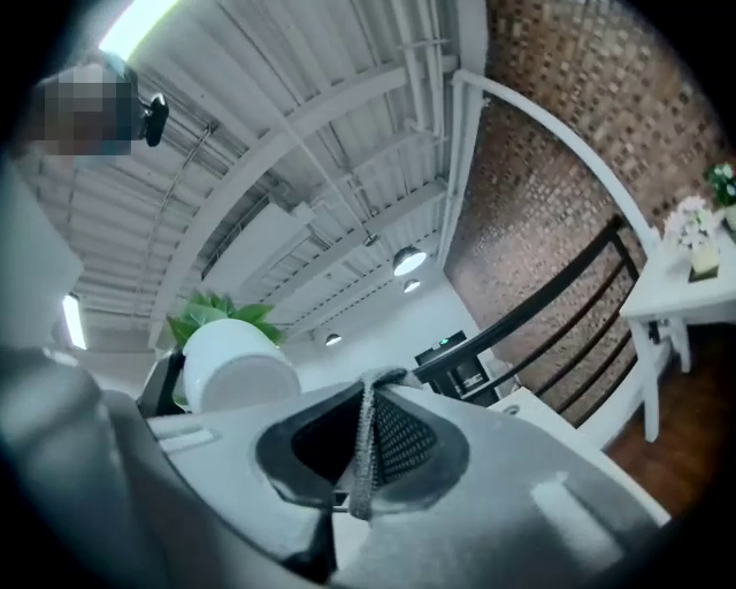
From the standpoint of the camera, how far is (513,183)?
1271mm

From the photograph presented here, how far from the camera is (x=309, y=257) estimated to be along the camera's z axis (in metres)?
2.920

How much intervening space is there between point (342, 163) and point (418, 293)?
450.4cm

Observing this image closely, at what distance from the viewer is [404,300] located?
5.593 meters

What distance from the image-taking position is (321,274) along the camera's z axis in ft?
9.982

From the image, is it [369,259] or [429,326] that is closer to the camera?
[369,259]

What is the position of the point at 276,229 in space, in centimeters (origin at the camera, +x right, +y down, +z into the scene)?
(-99.4, -72.5, 166.3)

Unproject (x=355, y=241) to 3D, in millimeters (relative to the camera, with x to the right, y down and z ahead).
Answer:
(-228, -939, 2818)

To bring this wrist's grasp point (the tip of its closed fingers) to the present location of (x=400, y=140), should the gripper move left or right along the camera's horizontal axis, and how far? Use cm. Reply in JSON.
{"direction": "right", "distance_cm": 34.3}

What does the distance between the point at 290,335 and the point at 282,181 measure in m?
4.693

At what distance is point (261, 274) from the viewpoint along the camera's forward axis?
213.6 cm

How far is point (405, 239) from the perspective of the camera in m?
4.039

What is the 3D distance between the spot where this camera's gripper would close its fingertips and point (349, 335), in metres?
5.983

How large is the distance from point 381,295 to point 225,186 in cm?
507.5

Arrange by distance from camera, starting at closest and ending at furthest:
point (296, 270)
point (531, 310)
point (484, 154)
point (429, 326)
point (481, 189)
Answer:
point (531, 310)
point (484, 154)
point (481, 189)
point (296, 270)
point (429, 326)

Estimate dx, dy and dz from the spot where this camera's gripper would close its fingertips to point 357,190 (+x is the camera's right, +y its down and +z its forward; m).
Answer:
(-0.132, -1.242, 1.649)

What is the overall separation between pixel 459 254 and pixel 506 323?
360.7 cm

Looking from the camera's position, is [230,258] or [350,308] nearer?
[230,258]

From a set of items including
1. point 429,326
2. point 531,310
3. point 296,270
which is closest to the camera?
point 531,310

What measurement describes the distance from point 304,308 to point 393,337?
9.554ft

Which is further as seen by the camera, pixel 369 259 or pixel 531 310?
pixel 369 259

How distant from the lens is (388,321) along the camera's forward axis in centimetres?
561.8

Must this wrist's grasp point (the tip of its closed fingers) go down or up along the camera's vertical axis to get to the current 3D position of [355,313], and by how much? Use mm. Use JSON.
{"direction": "down", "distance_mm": 507}

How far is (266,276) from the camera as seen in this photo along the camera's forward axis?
2.735m

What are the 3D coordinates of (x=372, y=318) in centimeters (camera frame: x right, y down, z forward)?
(8.2, 69.9, 577.7)

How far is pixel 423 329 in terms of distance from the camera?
5.341 meters

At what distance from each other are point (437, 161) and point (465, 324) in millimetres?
4586
